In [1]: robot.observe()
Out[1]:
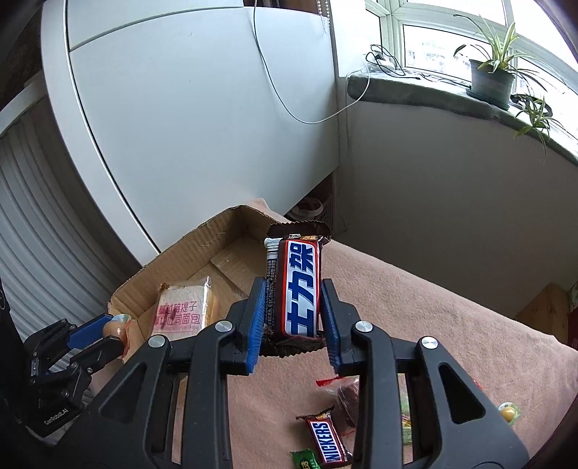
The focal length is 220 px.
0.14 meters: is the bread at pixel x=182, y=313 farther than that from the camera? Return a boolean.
True
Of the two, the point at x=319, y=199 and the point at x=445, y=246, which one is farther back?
point at x=319, y=199
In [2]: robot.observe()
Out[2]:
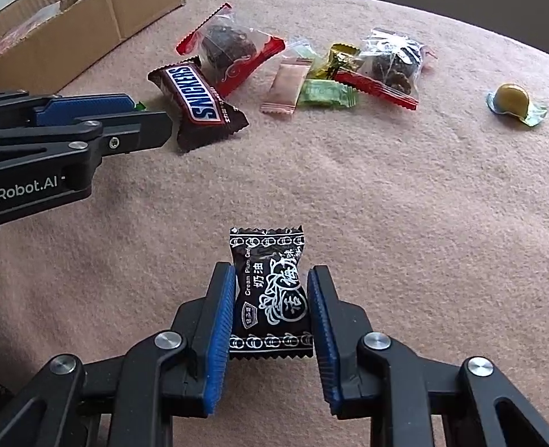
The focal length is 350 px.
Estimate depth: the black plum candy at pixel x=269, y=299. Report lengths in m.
0.116
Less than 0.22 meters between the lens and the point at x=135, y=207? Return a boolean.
True
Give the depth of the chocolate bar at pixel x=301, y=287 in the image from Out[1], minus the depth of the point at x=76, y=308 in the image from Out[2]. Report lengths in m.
-0.034
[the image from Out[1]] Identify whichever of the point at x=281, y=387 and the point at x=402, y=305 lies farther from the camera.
point at x=402, y=305
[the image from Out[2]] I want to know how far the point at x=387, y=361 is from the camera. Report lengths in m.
0.073
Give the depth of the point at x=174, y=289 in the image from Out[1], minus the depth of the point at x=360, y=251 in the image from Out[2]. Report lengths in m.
0.096
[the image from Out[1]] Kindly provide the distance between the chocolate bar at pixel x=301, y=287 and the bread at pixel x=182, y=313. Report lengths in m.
0.189
